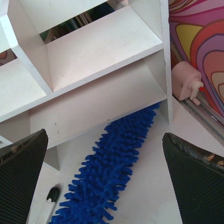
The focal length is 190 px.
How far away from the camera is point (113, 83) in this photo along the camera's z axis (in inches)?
17.08

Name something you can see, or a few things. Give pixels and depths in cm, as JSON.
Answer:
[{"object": "pink block", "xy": [186, 83], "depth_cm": 46.2}, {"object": "duster", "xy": [107, 168], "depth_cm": 33.8}]

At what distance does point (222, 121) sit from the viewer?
0.490 metres

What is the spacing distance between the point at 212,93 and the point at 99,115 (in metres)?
0.299

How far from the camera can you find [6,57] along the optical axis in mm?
639

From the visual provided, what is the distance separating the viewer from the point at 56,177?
47.7 centimetres

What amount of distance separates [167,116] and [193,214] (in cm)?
35.6

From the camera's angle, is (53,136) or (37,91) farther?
(53,136)

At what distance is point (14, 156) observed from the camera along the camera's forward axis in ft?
0.312

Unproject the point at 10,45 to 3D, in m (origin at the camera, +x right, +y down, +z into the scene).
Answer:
(-0.120, -0.079, 0.214)

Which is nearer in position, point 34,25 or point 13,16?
point 13,16

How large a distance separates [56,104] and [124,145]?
0.201 meters

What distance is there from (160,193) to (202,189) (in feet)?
1.091

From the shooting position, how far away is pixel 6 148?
100 mm

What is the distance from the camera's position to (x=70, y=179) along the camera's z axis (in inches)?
18.25

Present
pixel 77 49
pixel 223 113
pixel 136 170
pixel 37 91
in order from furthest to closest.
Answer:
pixel 223 113 → pixel 136 170 → pixel 77 49 → pixel 37 91

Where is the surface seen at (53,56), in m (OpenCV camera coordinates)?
(-0.108, -0.103, 0.339)

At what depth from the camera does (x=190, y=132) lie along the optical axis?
0.445 meters
